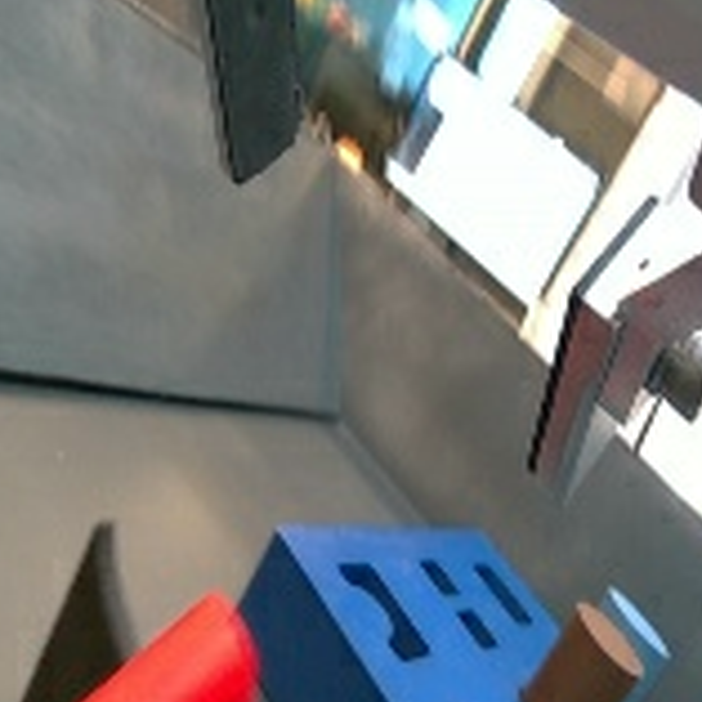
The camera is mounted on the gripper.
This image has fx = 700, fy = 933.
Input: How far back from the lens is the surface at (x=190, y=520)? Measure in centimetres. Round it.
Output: Depth: 39cm.
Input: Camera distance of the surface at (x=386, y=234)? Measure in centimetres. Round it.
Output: Roughly 68cm.
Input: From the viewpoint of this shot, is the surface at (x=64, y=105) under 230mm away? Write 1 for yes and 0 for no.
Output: 0
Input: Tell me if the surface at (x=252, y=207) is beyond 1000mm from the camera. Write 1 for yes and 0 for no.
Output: 0
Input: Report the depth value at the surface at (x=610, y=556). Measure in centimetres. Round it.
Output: It's about 55cm away.
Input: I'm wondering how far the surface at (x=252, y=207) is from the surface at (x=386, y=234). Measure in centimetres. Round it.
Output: 15cm
